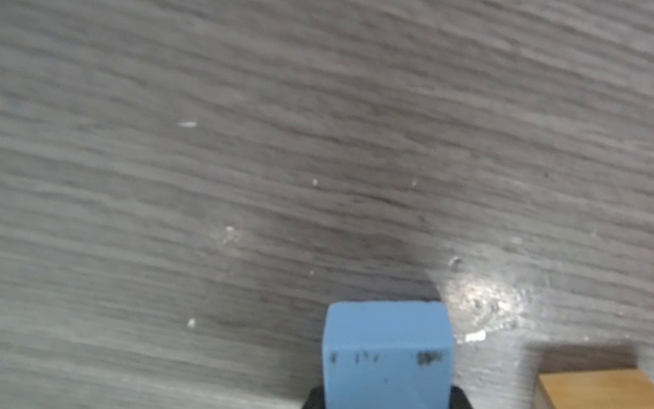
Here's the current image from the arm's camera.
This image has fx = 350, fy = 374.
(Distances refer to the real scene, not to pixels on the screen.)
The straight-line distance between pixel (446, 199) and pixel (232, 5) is 5.5 cm.
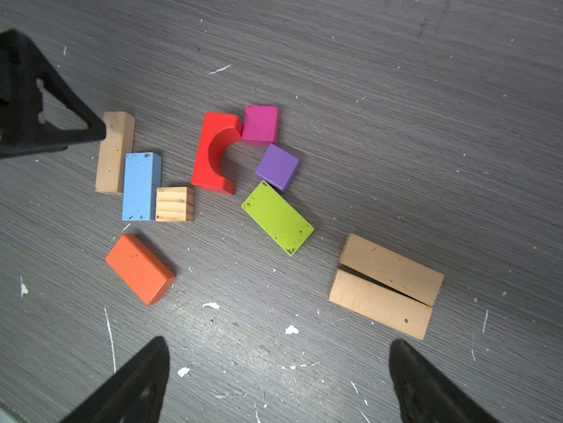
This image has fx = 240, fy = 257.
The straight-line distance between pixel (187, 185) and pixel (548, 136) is 31.3 cm.
